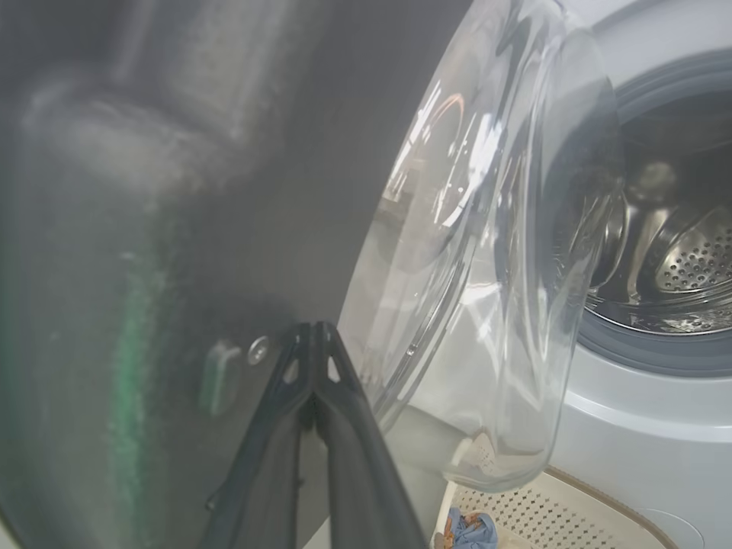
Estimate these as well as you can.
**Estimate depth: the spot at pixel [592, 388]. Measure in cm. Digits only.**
50.4

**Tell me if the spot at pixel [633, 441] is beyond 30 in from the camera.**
no

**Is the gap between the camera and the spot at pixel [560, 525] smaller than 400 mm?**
no

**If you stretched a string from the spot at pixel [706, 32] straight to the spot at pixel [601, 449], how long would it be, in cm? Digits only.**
47.9

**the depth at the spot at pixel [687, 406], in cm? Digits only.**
46.1

